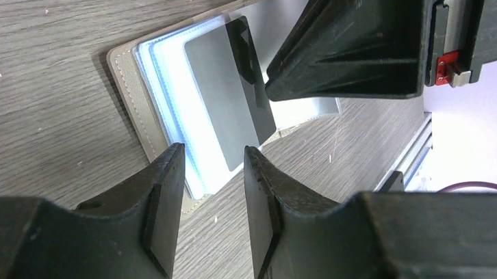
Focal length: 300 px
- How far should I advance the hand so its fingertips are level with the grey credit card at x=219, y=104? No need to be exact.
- 4 centimeters in the pointing direction.
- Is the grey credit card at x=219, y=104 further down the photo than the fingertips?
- No.
